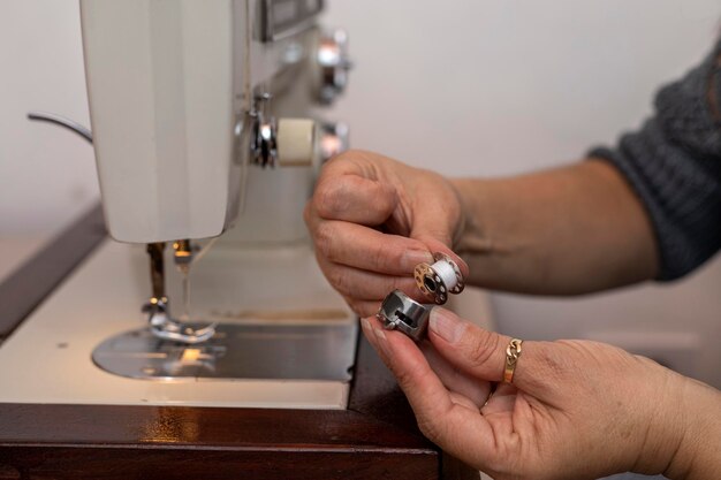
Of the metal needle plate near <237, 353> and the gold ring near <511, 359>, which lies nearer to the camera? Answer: the gold ring
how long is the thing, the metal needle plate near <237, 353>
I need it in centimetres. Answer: 14 centimetres
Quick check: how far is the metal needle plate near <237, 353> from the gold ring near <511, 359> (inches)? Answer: 7 inches
